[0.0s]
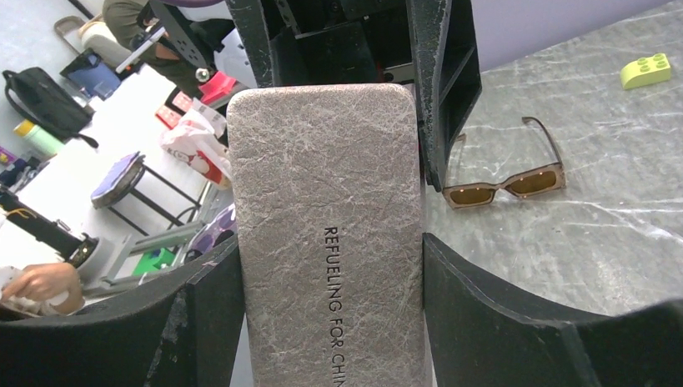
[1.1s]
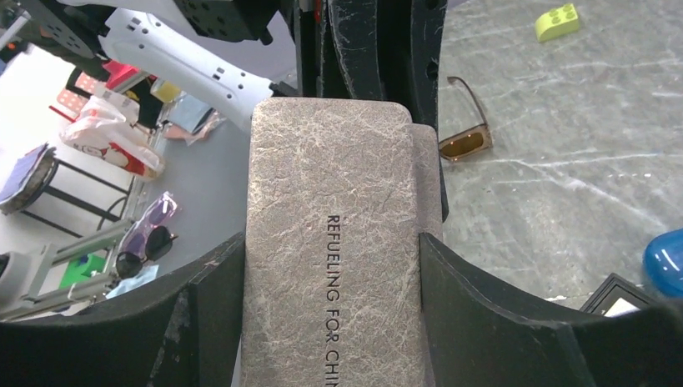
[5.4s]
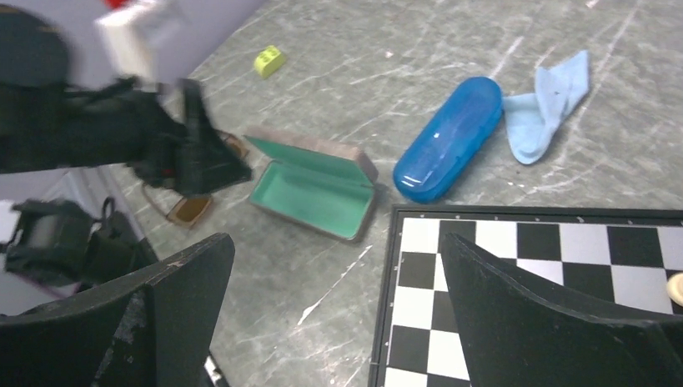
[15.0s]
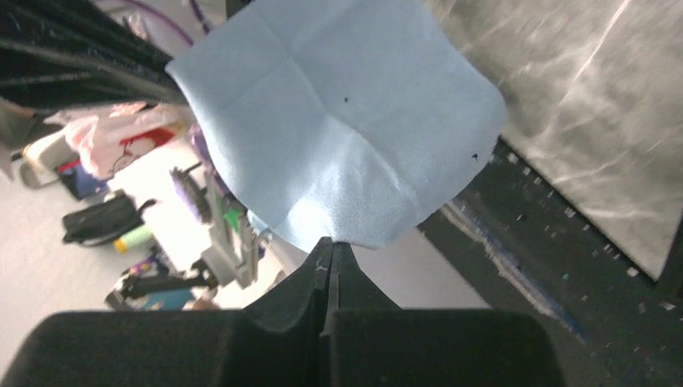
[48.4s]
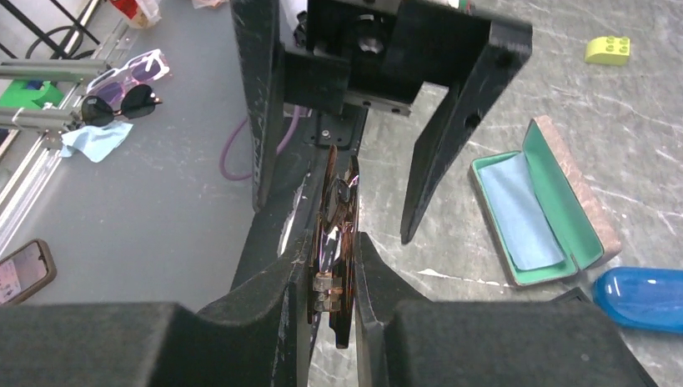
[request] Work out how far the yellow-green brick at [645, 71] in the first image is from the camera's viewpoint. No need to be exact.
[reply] Approx. 0.5 m
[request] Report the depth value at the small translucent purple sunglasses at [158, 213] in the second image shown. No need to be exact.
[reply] Approx. 0.7 m
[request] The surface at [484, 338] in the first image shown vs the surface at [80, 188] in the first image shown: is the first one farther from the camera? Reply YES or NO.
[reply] NO
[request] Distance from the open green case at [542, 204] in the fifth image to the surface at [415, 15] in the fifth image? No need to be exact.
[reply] Approx. 0.3 m
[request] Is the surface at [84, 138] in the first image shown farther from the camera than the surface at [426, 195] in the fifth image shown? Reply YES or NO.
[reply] YES
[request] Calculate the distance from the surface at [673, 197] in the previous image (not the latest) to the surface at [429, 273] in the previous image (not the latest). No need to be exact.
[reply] Approx. 0.2 m
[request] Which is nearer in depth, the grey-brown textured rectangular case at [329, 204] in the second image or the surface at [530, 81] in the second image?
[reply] The grey-brown textured rectangular case at [329, 204] in the second image
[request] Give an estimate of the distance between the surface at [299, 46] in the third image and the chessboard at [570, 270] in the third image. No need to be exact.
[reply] Approx. 0.5 m
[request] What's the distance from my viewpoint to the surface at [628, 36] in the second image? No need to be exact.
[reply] Approx. 0.4 m
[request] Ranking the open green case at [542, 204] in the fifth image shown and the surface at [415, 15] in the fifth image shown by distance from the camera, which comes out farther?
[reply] The open green case at [542, 204] in the fifth image shown
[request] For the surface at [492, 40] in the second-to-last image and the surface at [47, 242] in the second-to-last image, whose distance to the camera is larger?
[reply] The surface at [47, 242] in the second-to-last image
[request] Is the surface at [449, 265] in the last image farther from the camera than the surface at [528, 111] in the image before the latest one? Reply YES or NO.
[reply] YES
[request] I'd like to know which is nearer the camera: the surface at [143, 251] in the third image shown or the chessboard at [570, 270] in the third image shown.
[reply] The chessboard at [570, 270] in the third image shown
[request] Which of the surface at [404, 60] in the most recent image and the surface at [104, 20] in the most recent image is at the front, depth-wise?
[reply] The surface at [404, 60] in the most recent image
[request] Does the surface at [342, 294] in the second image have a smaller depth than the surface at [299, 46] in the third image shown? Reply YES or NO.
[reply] YES
